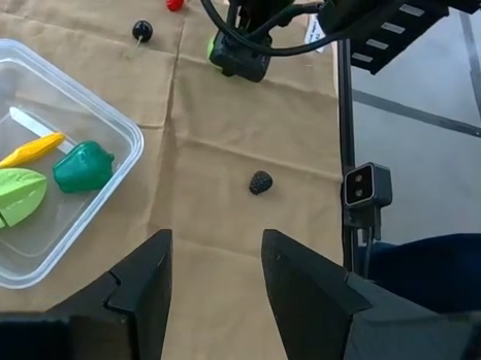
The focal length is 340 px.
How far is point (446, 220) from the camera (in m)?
1.485
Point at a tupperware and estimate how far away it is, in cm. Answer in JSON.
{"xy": [3, 99], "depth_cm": 34.3}
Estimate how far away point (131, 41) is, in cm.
41.4
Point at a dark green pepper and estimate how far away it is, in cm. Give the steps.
Location: (84, 169)
Edges: (61, 190), (106, 152)
Apparent size = sqrt((106 - 61)**2 + (190 - 152)**2) = 59 px
Real size ~ 5.5 cm
Depth = focal length * real size / apparent size = 340 * 5.5 / 59 = 31.7 cm
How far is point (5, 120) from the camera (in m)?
0.343
